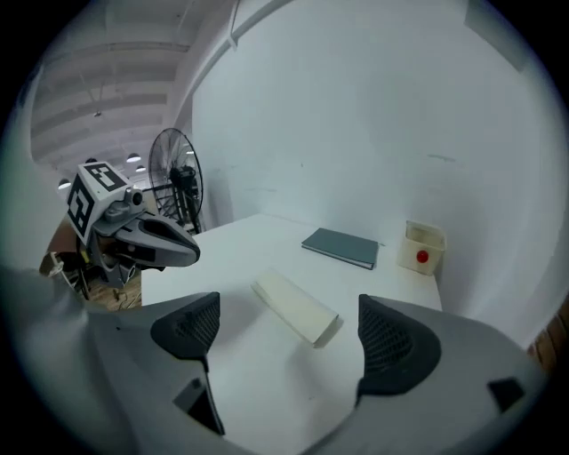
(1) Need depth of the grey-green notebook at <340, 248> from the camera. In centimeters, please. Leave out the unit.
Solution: 39.5
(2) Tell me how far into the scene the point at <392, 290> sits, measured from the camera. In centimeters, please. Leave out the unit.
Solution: 24.5
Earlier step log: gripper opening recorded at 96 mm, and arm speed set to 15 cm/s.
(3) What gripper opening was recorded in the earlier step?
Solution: The recorded gripper opening was 96 mm.
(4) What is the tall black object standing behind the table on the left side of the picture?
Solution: It is a fan.
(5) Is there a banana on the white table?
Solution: No, there is no banana on the white table.
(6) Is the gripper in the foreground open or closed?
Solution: The gripper is open.
